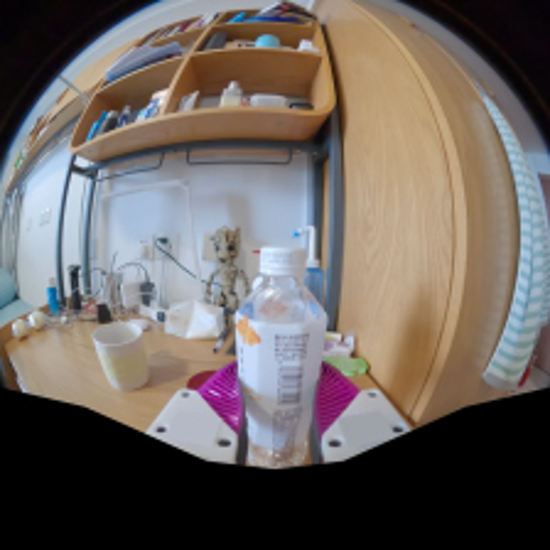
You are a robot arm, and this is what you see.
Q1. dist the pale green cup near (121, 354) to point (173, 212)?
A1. roughly 52.4 cm

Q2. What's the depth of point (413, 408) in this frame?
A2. roughly 18.6 cm

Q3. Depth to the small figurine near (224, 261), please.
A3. roughly 50.0 cm

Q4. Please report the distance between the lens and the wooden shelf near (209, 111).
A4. roughly 34.9 cm

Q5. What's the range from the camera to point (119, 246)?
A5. roughly 60.8 cm

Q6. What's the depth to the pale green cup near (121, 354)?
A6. roughly 20.8 cm

